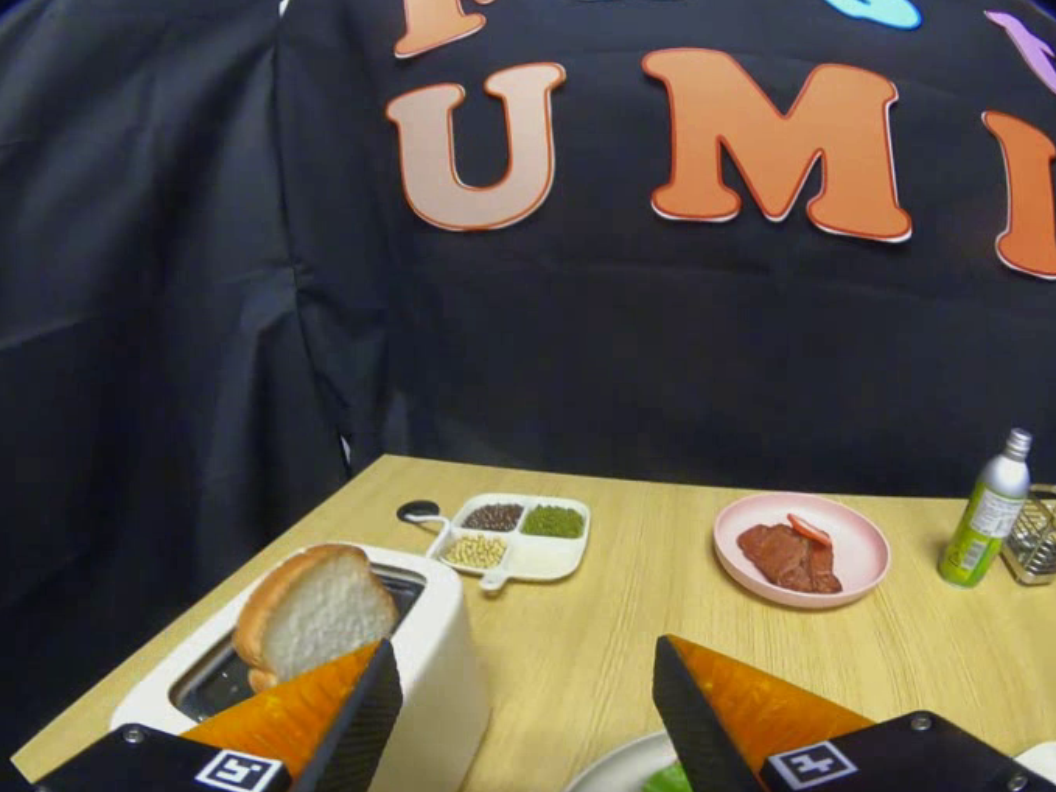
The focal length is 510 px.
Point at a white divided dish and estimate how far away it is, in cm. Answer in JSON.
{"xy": [545, 557], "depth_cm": 52.4}
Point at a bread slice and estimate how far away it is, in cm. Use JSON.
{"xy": [316, 616], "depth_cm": 18.9}
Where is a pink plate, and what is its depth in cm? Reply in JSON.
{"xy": [862, 554], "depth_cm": 48.4}
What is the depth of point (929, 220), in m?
0.47
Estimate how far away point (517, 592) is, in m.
0.49
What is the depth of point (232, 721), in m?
0.09
